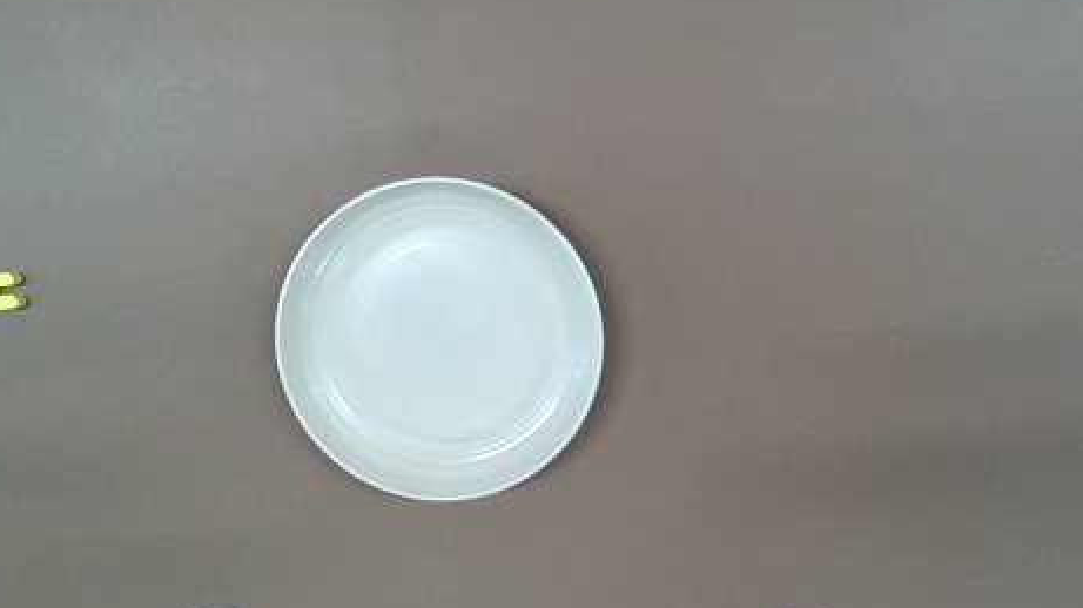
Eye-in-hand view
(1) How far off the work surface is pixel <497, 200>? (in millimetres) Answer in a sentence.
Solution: Measured up from the work surface, pixel <497, 200> is at 18 millimeters.
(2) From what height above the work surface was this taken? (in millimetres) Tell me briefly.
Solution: The camera is 563 millimeters above the work surface.
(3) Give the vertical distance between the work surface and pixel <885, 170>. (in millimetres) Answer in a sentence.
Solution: Relative to the work surface, the height of pixel <885, 170> is 0 millimeters.
